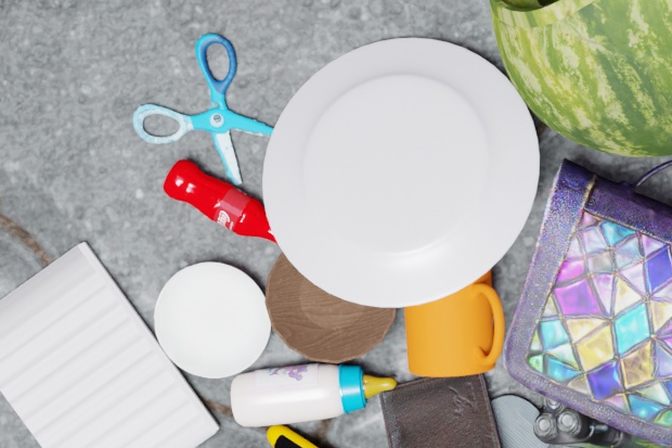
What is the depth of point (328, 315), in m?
0.877
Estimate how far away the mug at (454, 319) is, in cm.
85.8
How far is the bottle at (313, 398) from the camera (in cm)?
89.4
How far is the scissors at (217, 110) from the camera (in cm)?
88.3
